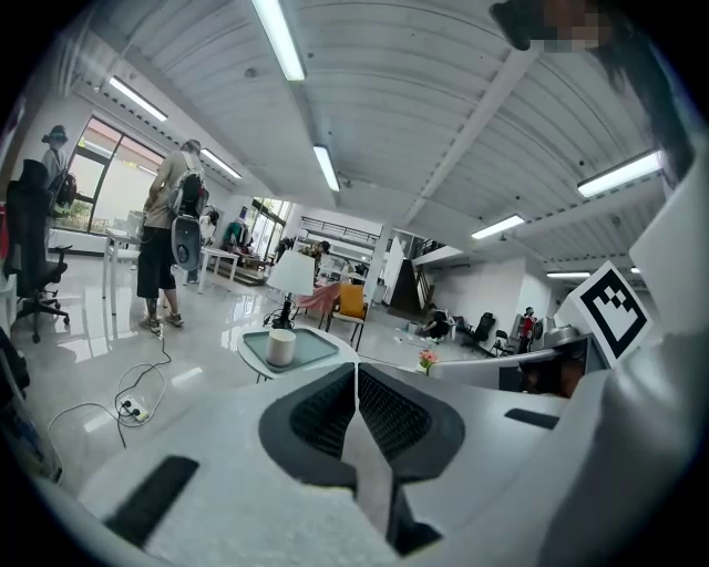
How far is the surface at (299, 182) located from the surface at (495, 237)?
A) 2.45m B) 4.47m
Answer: B
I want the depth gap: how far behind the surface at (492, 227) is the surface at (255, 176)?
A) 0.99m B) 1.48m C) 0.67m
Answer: A
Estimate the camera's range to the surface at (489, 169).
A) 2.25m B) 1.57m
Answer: B
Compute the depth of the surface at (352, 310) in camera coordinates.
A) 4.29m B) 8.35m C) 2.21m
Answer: C
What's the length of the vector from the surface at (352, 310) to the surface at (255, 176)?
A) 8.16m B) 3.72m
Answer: B
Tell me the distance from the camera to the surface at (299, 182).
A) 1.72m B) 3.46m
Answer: B
